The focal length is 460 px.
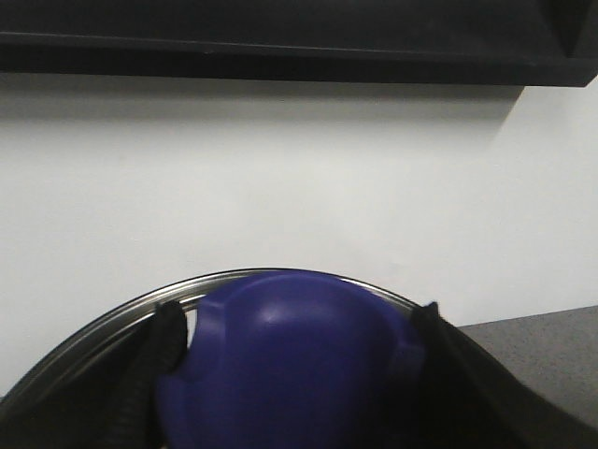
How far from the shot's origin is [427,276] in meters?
0.511

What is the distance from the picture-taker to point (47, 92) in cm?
32.6

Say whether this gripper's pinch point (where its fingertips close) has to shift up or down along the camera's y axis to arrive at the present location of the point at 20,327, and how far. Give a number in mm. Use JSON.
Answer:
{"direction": "down", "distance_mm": 71}

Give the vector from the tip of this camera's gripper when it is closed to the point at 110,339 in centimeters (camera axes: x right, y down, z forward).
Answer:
(-6.3, 1.1, 3.9)

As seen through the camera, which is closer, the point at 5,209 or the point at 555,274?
the point at 5,209

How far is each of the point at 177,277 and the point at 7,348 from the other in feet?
0.506

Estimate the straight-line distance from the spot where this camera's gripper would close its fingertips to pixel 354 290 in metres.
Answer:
0.019

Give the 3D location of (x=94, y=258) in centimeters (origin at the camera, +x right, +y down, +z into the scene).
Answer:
(-17.2, 4.4, 38.9)

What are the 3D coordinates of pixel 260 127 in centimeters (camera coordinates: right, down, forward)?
(-3.3, -6.5, 38.4)

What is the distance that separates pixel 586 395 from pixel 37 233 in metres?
0.542

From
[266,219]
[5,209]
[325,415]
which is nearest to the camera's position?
[325,415]

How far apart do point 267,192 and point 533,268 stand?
1.145 feet

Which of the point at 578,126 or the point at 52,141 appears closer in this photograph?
the point at 52,141

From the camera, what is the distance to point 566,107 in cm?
46.9

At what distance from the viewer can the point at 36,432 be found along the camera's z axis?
0.061 meters

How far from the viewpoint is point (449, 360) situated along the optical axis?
0.087m

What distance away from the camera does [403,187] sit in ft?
1.481

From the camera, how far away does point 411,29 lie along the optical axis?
333 millimetres

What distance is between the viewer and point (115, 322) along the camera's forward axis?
0.159 metres

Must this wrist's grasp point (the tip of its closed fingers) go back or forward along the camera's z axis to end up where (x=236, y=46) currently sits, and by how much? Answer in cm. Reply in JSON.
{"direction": "forward", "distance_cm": 17.6}

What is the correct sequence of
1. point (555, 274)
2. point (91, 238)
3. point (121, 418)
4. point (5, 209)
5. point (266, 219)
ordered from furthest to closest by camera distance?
1. point (555, 274)
2. point (266, 219)
3. point (91, 238)
4. point (5, 209)
5. point (121, 418)

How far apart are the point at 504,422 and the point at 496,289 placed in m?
0.531

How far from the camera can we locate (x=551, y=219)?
1.726ft

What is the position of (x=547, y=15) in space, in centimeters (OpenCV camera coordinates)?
(19.8, -15.2, 37.2)

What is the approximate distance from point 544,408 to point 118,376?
68 millimetres

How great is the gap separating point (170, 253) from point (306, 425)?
1.079ft
